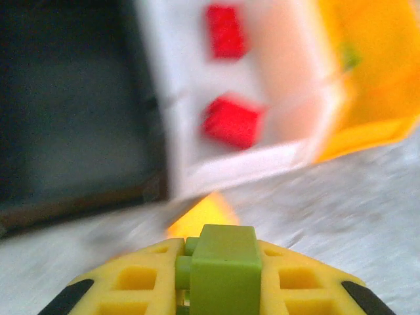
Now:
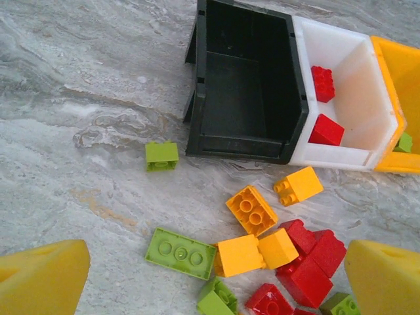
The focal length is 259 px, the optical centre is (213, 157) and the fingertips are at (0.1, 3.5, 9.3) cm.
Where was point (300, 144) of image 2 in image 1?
[181, 173]
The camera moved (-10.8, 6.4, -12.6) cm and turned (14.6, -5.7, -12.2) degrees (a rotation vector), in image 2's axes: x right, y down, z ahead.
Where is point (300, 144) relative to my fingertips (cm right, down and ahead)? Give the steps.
Match in image 1: (181, 173)
Lens distortion: small
Corrected for the turn = (181, 173) rotated by (-14.6, 5.7, 12.2) degrees = (196, 236)
Disparity in x = 196 - 300 = -104 px
Pixels from centre = 196 - 213 = -17 px
Depth = (focal length * move right - pixels from centre * move ahead) / disparity = (259 * (-10.8) - (-17) * (-12.6)) / (-104) = (-2797.2 - 214.2) / (-104) = -3011.4 / (-104) = 29.0 cm
Right of the camera ≈ 9.9 cm
Down from the camera ≈ -1.5 cm
Offset = (right, down, depth) - fingertips = (9.9, -1.5, 29.0) - (0.1, 3.5, 9.3) = (9.8, -5.0, 19.7) cm
Would closing now pinch that exact spot? no
